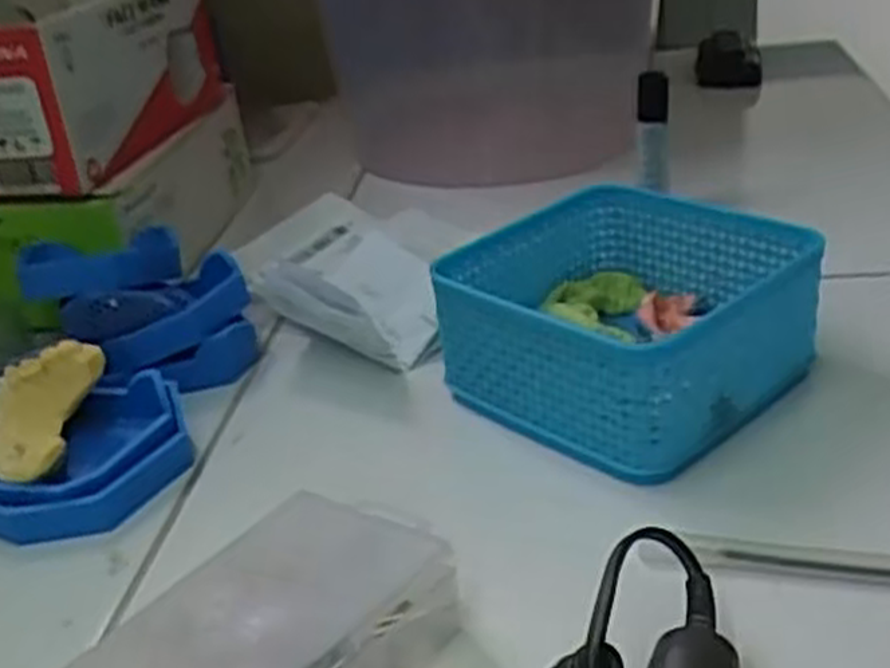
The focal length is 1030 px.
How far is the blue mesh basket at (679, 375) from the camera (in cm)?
46.5
